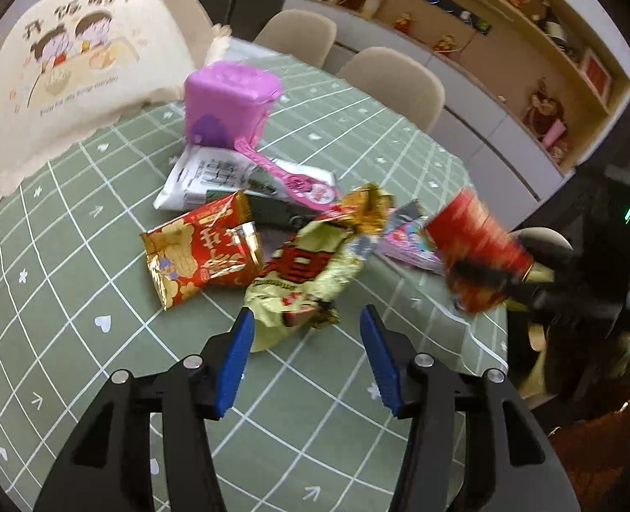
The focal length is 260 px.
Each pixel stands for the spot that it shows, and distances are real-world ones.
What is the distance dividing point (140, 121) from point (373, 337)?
1.151ft

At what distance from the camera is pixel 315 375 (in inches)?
6.87

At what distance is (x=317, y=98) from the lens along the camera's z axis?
1.346 ft

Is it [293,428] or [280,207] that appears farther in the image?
[280,207]

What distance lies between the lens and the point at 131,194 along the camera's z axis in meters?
0.189

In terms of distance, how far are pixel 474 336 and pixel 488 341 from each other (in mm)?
33

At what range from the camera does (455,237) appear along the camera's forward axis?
165mm

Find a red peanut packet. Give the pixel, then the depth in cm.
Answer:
(203,252), 17.1 cm

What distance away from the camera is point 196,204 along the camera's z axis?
183 millimetres

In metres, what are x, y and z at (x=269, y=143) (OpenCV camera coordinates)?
(-0.055, -0.138, 0.289)

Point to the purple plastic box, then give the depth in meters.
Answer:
(230,105), 0.178 meters

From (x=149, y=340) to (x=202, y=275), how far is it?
62 millimetres

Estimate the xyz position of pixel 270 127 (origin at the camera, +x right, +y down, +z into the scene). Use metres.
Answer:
(-0.058, -0.173, 0.309)

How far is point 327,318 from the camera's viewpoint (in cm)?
17.7

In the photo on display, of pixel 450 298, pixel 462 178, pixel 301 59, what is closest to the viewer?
pixel 450 298

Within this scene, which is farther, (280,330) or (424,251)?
(424,251)

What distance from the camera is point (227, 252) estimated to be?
0.574 feet

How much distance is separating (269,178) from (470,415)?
214 millimetres

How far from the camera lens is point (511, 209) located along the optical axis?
38.72 inches

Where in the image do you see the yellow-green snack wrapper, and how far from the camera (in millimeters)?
(308, 269), 166 millimeters
